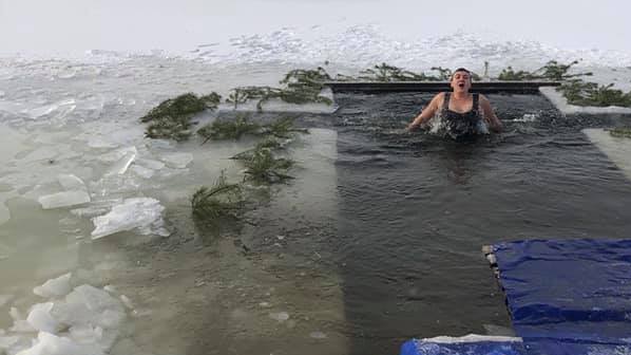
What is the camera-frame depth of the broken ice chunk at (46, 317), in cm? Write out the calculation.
Opposite edges: (26, 318), (61, 318)
Actual size across the view ≈ 20.4 cm
Size in pixels = 61 - 26 = 35 px
Focal length ≈ 680 px
Distance from the camera = focal length × actual size / size in pixels = 680 × 20.4 / 35 = 396.3 cm
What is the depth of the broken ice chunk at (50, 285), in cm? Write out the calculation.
Opposite edges: (33, 294), (71, 280)
Actual size across the view ≈ 25.3 cm
Size in pixels = √((71 - 33)² + (294 - 280)²) = 40 px
Distance from the camera = focal length × actual size / size in pixels = 680 × 25.3 / 40 = 430.1 cm
